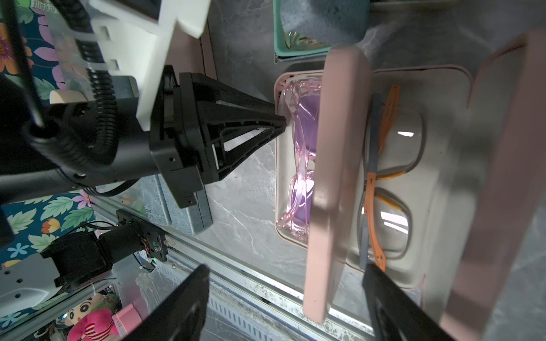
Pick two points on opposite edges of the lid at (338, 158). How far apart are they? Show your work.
Actual size ≈ 15.0 cm
Endpoints: (321, 322), (350, 46)
Size in pixels = sqrt((350 - 321)^2 + (322 - 46)^2) = 278 px
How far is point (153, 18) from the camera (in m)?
0.09
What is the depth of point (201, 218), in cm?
29.0
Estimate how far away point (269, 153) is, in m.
0.22
